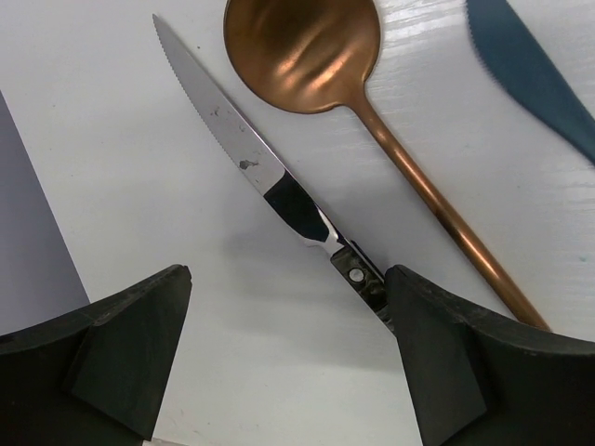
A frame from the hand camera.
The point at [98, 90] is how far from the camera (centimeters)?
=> 16.4 cm
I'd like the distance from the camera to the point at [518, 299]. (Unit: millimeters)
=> 137 mm
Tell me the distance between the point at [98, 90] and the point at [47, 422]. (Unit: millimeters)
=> 144 mm
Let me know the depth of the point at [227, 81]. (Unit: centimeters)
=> 14.3 cm
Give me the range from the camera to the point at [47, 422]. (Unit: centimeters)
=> 6.9 cm
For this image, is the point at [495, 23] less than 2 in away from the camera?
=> No
